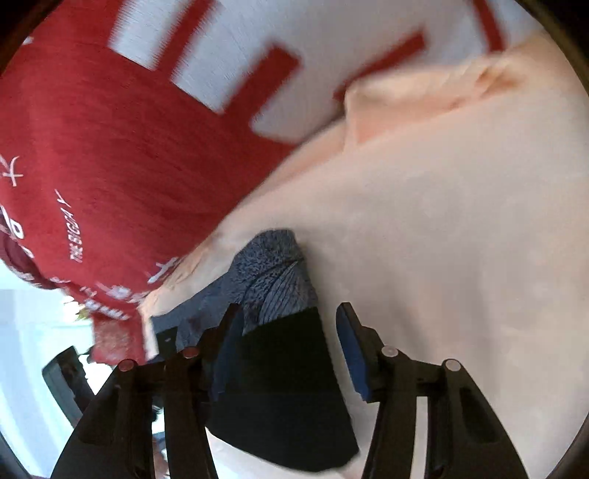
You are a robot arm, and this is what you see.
Please tell me the depth of the peach cloth @ (441, 258) as seen from the camera. [cm] A rough figure will do. Write numbers in words. Ten centimetres
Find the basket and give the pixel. Not found
Between the point at (311, 347) and the point at (115, 292), how far is it (cm)? A rough figure will do. Write numbers in words. Forty-nine centimetres
